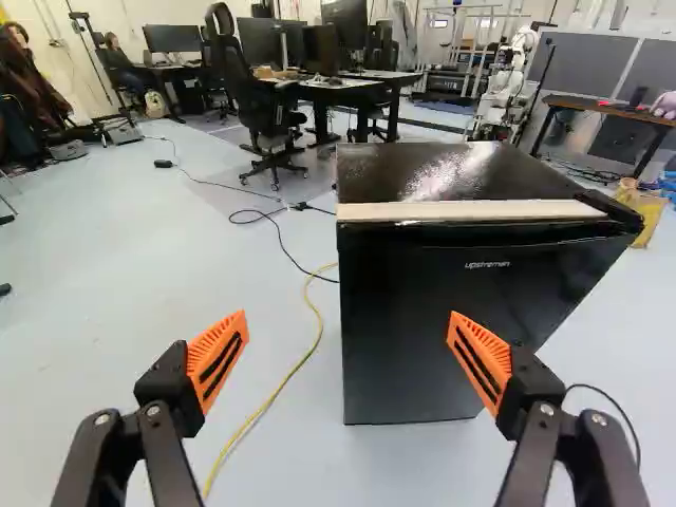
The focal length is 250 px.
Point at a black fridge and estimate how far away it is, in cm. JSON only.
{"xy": [472, 229], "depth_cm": 36.7}
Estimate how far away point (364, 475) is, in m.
0.747
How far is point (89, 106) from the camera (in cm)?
465.9
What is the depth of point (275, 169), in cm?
236.6
